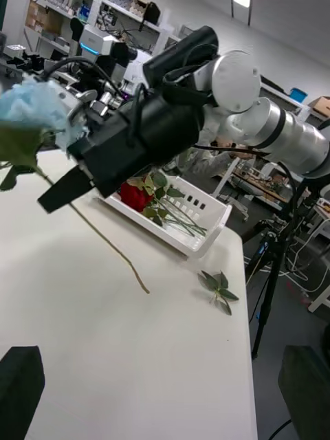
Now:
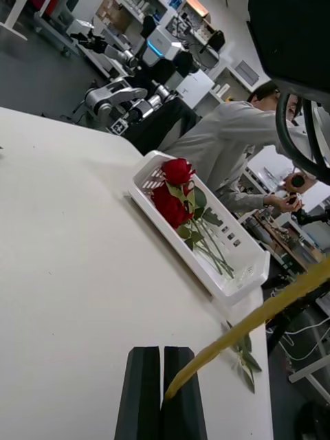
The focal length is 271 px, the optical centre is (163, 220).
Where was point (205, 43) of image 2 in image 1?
[141, 20]
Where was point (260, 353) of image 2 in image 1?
[237, 286]
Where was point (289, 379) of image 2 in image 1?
[308, 309]
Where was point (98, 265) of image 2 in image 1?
[80, 258]
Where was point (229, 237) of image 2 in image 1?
[195, 203]
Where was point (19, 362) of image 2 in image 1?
[37, 328]
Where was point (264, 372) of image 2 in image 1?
[241, 299]
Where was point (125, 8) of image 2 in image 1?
[52, 9]
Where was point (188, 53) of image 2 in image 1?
[122, 42]
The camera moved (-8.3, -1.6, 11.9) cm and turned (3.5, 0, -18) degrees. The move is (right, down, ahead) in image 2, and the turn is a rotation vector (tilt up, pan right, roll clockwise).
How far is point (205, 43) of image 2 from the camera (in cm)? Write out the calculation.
In image 1: (141, 20)
Lens distortion: too large to triangulate
Estimated depth ≈ 536.5 cm
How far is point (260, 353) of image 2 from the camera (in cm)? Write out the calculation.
In image 1: (237, 286)
Lens distortion: small
With the camera's turn undone = (237, 286) rotated by (-3.5, 0, 18) degrees = (211, 324)
Parallax in x = 211 - 260 = -49 px
Pixels from centre = 211 - 163 = 48 px
Depth = (focal length × move right - pixels from centre × move ahead) / parallax = (271 × (-8.3) - 48 × 11.9) / (-49) = (-2249.3 - 571.2) / (-49) = -2820.5 / (-49) = 57.6 cm
